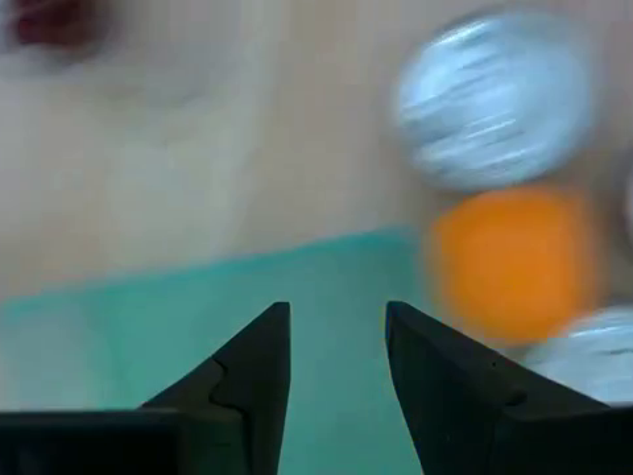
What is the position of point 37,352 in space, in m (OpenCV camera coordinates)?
(-0.216, 0.089, 0.317)

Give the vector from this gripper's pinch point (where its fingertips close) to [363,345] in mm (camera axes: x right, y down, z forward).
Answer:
(24, 46, 156)

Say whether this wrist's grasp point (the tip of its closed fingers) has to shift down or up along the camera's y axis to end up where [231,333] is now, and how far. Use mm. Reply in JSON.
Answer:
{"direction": "down", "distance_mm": 43}

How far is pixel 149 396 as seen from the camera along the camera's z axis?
0.297m

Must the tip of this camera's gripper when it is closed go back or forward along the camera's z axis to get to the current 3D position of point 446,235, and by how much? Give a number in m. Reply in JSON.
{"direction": "forward", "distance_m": 0.103}

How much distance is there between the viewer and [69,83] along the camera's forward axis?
0.294m

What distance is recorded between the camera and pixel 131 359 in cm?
29.8

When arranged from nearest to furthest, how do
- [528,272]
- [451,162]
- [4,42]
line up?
[528,272] → [451,162] → [4,42]

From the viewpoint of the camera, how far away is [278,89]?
0.263 m

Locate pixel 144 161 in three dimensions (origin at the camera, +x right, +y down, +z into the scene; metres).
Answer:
(-0.118, -0.052, 0.286)

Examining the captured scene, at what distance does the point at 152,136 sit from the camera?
28.3 cm

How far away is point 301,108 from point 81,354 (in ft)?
0.786

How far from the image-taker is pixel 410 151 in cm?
25.1

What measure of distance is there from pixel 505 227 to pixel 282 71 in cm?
15.9

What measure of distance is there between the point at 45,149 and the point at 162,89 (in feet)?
0.343

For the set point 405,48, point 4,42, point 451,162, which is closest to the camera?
point 451,162

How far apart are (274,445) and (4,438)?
0.181 feet

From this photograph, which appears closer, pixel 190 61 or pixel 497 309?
pixel 497 309

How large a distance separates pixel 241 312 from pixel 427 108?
0.547 feet

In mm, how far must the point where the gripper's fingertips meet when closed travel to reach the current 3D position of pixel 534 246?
113

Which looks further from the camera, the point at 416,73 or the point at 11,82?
the point at 11,82

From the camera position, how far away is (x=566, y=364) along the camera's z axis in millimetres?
211

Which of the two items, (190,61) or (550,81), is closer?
(550,81)

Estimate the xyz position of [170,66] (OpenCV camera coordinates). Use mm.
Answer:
(-96, -112, 277)

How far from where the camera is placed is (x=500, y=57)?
20.6cm

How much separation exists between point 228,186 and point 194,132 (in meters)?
0.043

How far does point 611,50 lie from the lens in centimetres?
22.6
